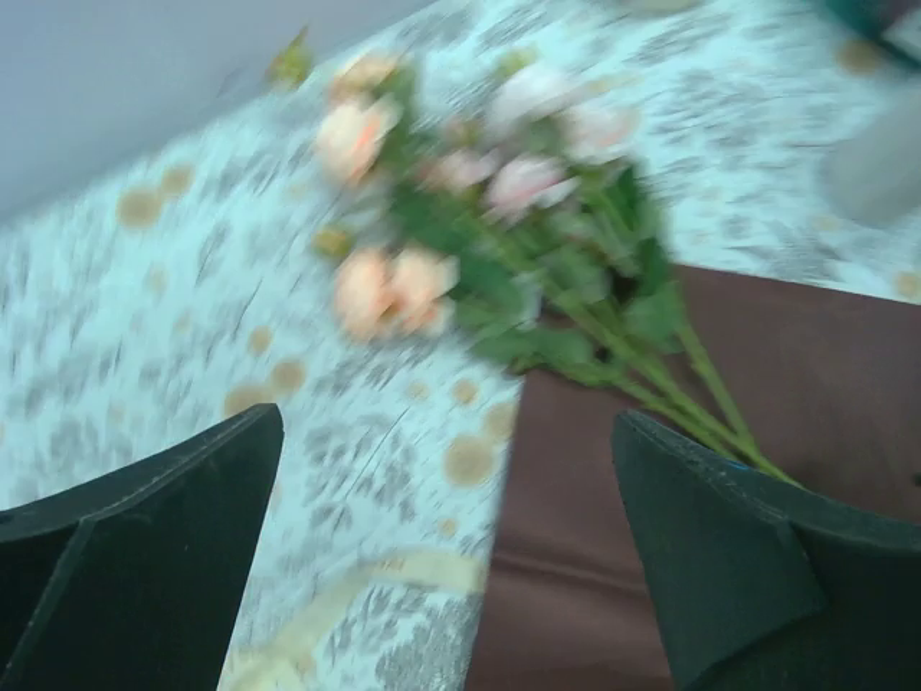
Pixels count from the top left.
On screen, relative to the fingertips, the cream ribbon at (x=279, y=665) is lower.
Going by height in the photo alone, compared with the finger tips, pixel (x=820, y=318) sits higher.
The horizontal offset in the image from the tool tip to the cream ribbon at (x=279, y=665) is 0.125m left.
